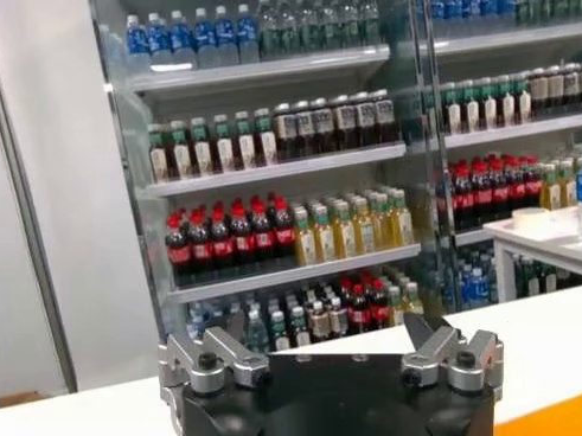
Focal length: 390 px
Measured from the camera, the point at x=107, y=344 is 6 ft away.
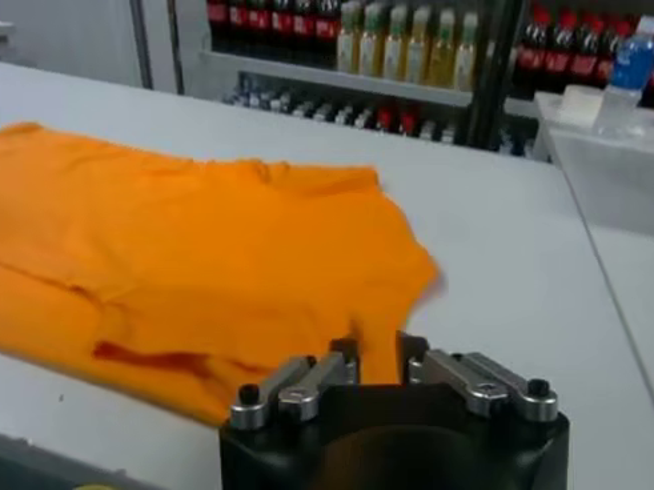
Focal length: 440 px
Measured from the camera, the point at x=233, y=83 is 6 ft away.
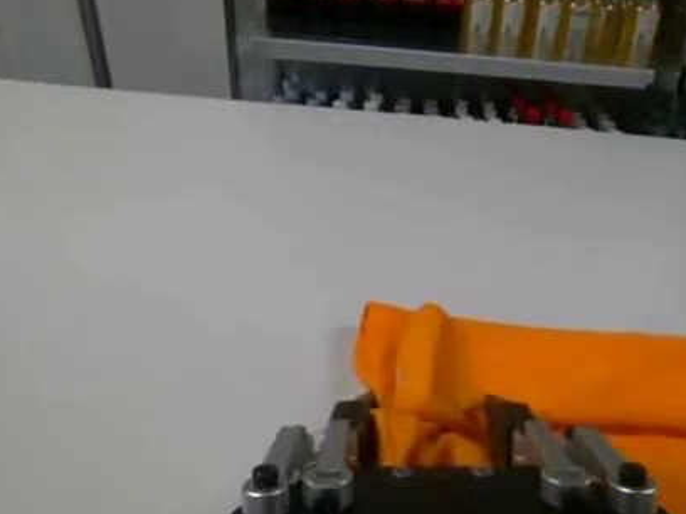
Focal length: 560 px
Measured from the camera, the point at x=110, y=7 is 6 ft away.
